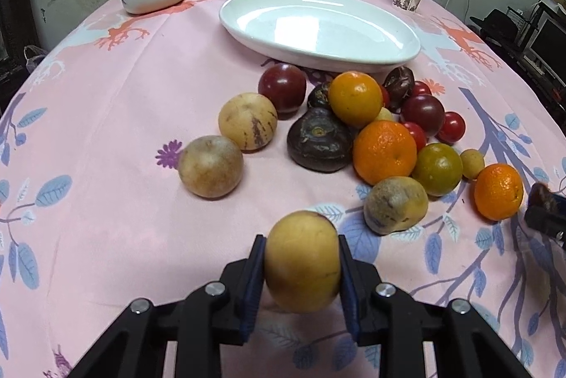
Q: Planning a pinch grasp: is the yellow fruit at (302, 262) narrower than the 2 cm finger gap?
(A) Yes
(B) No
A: (B)
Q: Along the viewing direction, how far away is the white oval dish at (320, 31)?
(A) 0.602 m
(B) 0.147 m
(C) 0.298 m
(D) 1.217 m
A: (C)
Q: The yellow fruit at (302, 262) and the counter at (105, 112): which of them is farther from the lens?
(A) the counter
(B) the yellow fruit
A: (A)
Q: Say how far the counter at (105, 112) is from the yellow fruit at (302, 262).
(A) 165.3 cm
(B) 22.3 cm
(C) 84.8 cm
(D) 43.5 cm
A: (B)
